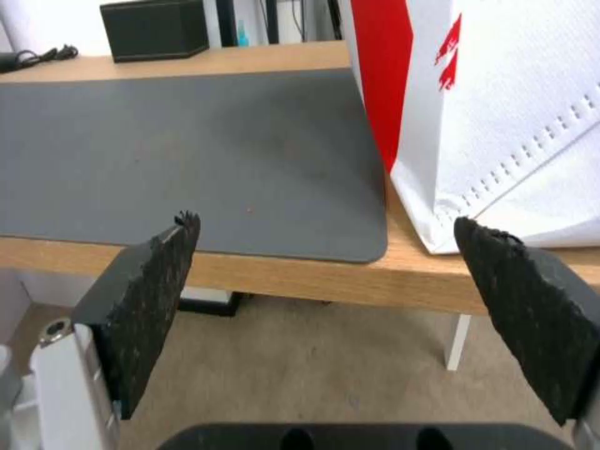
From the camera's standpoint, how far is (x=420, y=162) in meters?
0.19

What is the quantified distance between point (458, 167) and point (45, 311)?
1.78 metres

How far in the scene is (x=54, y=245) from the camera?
0.828ft

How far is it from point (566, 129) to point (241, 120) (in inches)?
13.00

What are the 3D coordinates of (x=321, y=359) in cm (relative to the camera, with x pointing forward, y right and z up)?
(110.3, 7.5, -36.8)

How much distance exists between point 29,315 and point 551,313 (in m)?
1.85

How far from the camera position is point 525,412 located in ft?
3.07

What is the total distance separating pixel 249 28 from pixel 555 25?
1.16 m

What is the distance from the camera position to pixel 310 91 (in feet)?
1.51

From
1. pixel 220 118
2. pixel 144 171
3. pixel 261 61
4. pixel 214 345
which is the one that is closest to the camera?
pixel 144 171

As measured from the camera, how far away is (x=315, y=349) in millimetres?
1131

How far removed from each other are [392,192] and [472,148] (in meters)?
0.09

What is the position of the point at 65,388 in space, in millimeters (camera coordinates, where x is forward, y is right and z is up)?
(63, -49, -26)

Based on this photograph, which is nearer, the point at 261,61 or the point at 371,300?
the point at 371,300

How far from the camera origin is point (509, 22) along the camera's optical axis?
0.477 ft

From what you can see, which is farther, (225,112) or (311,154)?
(225,112)

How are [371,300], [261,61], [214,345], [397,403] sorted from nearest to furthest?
[371,300]
[261,61]
[397,403]
[214,345]

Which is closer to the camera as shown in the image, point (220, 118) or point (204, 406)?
point (220, 118)

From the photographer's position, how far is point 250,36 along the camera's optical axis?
1.15 metres

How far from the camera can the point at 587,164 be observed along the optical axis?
0.532 ft

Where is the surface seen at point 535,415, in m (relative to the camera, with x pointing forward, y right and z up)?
(0.924, 0.725, -0.442)

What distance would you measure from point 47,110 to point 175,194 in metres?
0.38

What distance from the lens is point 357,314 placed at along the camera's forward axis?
3.976 ft
